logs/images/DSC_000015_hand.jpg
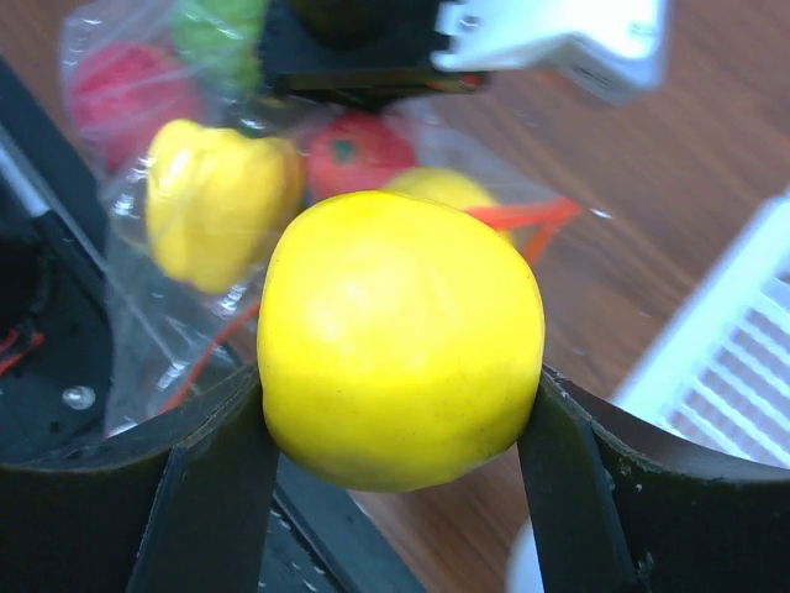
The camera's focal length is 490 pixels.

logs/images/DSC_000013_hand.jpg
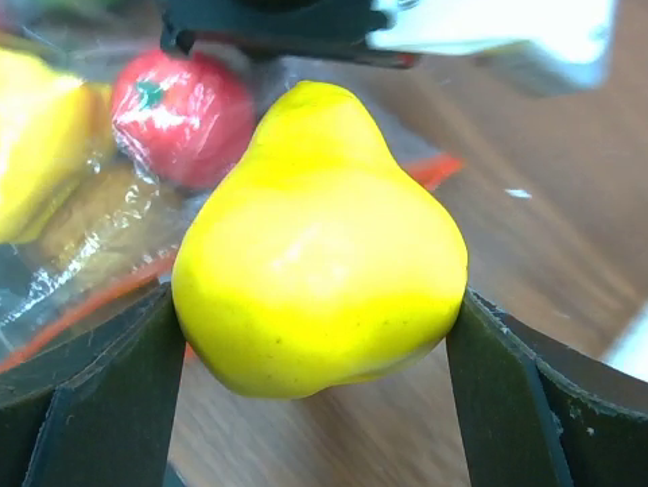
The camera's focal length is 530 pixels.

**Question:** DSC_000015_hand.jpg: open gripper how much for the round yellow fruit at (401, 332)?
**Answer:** roughly 0.067 m

